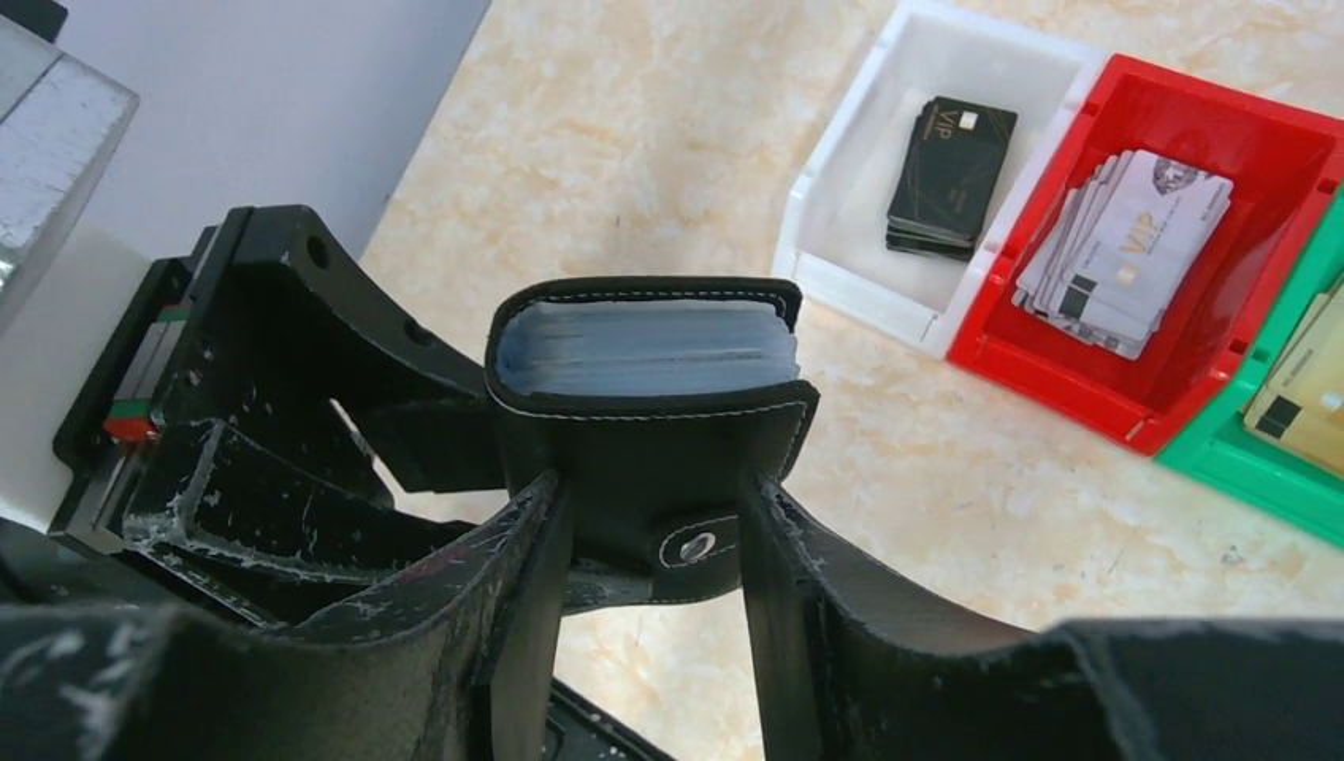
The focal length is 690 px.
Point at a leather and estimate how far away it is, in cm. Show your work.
Position in the image: (650, 458)
Endpoints: (501, 451), (809, 425)
Span in the image = sqrt((809 - 501)^2 + (451 - 425)^2) = 309 px
Real span ≈ 6.4 cm
Distance = focal length * real span / span in the image = 690 * 6.4 / 309 = 14.3 cm
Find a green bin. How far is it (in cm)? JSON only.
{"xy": [1216, 452], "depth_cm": 34.8}
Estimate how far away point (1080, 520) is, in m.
0.40
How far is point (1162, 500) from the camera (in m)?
0.39
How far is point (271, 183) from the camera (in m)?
0.56
